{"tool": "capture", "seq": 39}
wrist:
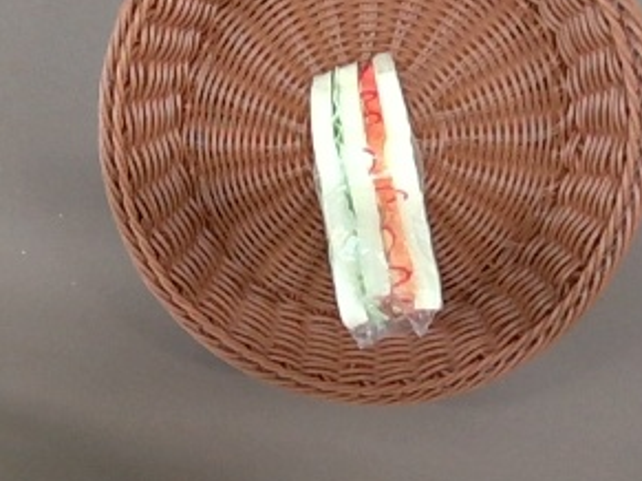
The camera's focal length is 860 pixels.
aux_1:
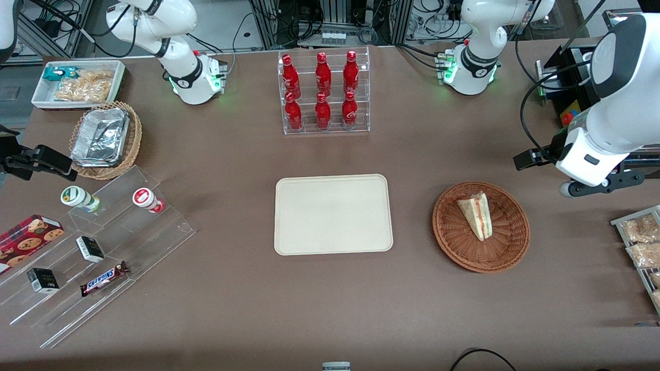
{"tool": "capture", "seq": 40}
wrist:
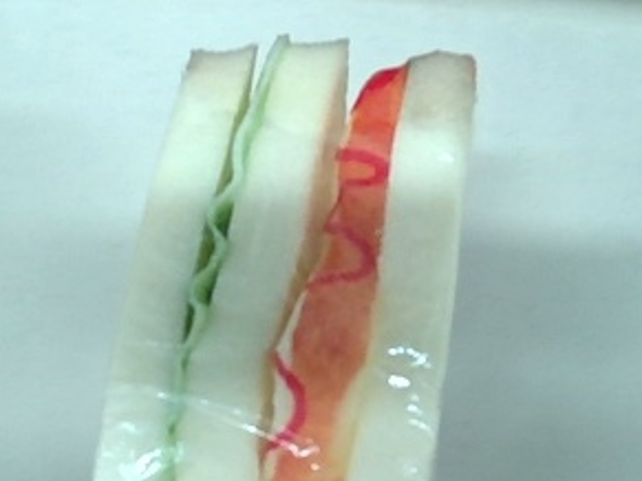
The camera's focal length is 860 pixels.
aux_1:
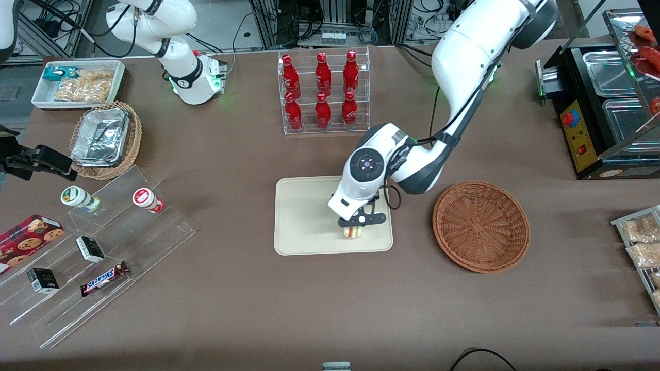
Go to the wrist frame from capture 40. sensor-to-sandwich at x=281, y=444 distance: 11.2 centimeters
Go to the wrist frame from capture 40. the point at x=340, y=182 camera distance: 12.4 centimeters
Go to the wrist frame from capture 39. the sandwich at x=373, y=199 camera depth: 43.0 centimeters
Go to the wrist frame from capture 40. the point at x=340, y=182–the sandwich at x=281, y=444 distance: 3.8 centimeters
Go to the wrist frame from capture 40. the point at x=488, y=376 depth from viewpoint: 24.6 centimeters
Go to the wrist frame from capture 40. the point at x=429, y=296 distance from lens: 11.7 centimeters
